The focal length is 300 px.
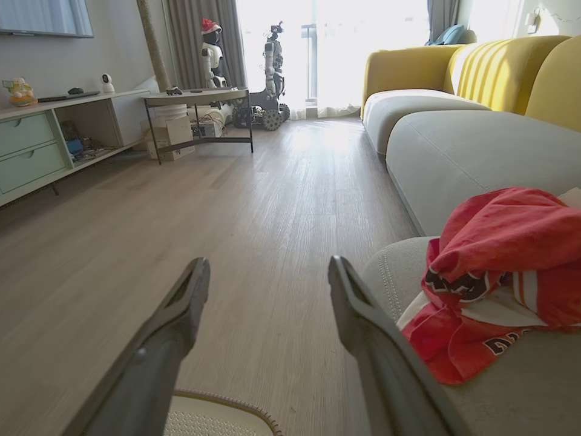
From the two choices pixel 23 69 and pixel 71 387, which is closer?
pixel 71 387

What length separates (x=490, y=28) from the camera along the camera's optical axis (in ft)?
8.684

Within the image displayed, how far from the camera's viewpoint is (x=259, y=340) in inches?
30.16

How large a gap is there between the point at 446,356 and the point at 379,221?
1.063m

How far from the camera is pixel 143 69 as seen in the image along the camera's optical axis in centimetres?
295.9

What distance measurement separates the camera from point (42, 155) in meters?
1.530

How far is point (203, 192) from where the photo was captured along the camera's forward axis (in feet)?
5.721

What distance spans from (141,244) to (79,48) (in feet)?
6.408

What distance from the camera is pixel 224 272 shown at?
1029mm

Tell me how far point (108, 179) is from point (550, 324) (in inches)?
93.90

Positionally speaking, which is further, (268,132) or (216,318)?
(268,132)

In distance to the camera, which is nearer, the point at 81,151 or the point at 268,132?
the point at 81,151

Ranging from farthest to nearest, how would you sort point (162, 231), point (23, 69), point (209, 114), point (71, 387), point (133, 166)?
1. point (209, 114)
2. point (133, 166)
3. point (23, 69)
4. point (162, 231)
5. point (71, 387)

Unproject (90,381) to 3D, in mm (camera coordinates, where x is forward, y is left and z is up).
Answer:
(663, 462, -380)

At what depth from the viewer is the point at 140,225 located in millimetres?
1397

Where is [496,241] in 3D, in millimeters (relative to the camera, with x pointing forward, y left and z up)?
(275, -177, -20)

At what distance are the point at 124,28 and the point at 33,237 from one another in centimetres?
231.3

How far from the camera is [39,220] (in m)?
1.513

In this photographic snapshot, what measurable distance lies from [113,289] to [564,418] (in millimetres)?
1084

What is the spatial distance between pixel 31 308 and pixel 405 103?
2000mm

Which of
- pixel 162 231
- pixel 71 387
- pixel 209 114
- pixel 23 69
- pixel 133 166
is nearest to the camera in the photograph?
pixel 71 387

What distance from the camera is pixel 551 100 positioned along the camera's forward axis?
1.375 meters

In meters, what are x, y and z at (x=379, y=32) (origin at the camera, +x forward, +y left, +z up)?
(3.604, -1.033, 2.156)
